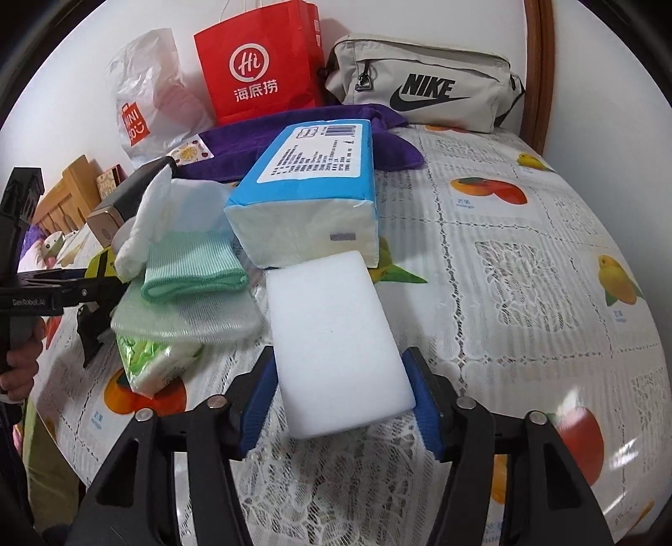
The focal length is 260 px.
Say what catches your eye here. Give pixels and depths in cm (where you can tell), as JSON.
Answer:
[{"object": "fruit-print tablecloth", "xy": [525, 252], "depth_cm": 16.4}, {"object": "blue tissue pack", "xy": [311, 193], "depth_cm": 13.2}, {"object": "white foam block", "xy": [336, 340], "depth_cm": 10.9}, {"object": "clear packet", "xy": [185, 315]}, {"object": "green folded cloth", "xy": [193, 265], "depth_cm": 14.3}, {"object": "green tissue packet", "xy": [156, 361], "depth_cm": 11.4}]

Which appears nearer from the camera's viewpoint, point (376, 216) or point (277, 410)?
point (277, 410)

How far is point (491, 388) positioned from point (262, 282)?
0.495 feet

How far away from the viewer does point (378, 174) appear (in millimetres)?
254

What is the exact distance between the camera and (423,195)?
220mm

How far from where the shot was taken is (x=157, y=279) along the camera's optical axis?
0.404 feet

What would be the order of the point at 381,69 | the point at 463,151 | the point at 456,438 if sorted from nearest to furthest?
1. the point at 456,438
2. the point at 463,151
3. the point at 381,69

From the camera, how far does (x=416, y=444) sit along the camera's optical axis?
97 millimetres

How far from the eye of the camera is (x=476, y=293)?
14.4cm

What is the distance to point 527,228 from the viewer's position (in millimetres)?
181

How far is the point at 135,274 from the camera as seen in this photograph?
13.0 centimetres

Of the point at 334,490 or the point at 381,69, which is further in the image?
the point at 381,69

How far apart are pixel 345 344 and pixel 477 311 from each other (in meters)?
0.084

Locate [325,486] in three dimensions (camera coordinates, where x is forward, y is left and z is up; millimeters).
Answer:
(88, 7, -89)

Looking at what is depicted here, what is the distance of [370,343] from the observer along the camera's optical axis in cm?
10.6

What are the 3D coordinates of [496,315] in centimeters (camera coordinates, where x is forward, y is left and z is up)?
(13.3, -9.2, -1.8)

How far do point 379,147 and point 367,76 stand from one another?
23.2cm

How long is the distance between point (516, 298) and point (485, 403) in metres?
0.074
